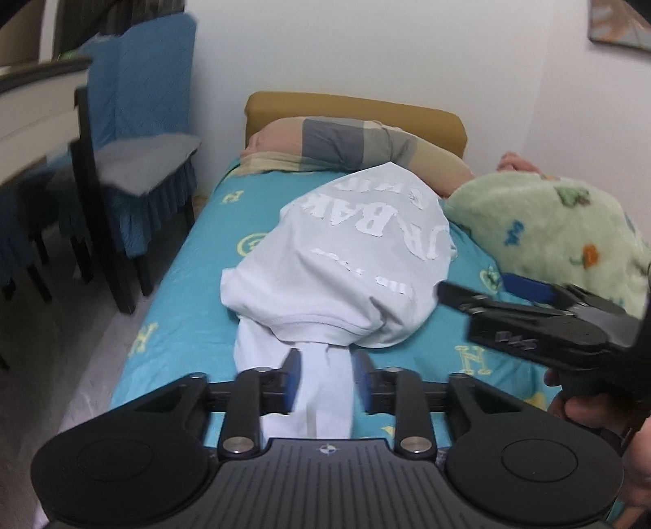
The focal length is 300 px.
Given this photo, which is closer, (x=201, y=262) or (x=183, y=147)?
(x=201, y=262)

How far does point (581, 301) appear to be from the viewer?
0.181 meters

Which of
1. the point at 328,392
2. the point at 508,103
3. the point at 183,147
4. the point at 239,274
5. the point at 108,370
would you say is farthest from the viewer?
the point at 508,103

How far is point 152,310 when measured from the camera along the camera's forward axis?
36.0cm

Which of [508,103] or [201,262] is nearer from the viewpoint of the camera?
[201,262]

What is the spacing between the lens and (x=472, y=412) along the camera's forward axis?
71 mm

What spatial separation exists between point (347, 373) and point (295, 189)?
46.8 centimetres

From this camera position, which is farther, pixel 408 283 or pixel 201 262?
pixel 201 262

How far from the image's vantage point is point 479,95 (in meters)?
0.989

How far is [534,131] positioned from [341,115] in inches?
34.72

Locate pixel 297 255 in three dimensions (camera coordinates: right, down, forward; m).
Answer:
(-0.035, -0.031, 0.328)

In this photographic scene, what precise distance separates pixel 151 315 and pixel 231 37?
3.680ft

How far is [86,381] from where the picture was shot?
0.606 metres

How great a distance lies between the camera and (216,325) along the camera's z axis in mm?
328

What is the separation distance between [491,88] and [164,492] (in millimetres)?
1459

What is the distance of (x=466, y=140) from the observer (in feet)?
3.500

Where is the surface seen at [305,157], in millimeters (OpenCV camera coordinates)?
(-61, -316, 712)

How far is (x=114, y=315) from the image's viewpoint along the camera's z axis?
804 mm

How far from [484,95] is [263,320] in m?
1.300

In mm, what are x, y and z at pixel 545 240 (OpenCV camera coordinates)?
(371, -75, 425)

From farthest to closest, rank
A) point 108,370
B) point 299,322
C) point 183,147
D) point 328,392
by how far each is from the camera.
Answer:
point 183,147
point 108,370
point 299,322
point 328,392

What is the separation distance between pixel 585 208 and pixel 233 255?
606 millimetres

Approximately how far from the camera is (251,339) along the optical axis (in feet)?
0.986
